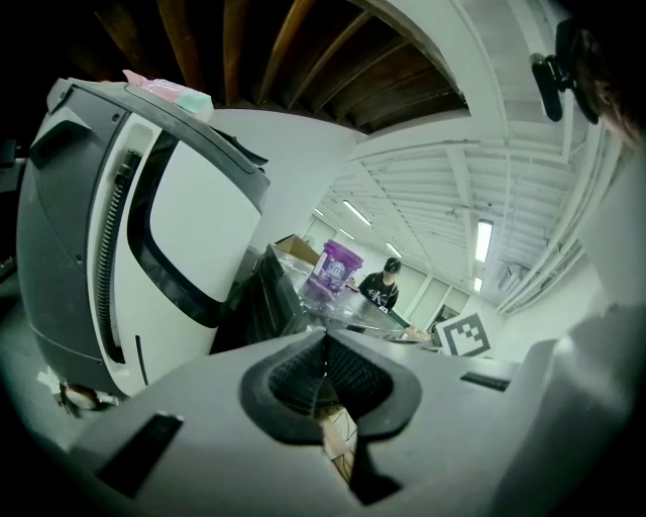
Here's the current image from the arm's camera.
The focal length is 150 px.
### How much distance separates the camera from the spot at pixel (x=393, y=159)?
The photo places the spot at pixel (x=393, y=159) at a depth of 75.5 inches.

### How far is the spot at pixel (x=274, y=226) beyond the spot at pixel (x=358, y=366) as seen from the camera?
The front-to-back separation from the spot at pixel (x=358, y=366) back to the spot at pixel (x=274, y=226) is 59.1 inches.

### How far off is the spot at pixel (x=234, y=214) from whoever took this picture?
The estimated depth of the spot at pixel (x=234, y=214) from the camera is 11.9 inches.

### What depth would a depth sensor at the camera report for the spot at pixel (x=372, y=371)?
The distance between the lens and the spot at pixel (x=372, y=371) is 2.5 inches.

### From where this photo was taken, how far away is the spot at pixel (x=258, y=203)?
The distance between the lens and the spot at pixel (x=258, y=203) is 13.9 inches.

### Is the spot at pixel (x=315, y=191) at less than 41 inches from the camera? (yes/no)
No

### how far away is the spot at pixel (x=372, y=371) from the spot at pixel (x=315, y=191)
From the spot at pixel (x=315, y=191) to the spot at pixel (x=372, y=371) it is 71.2 inches.

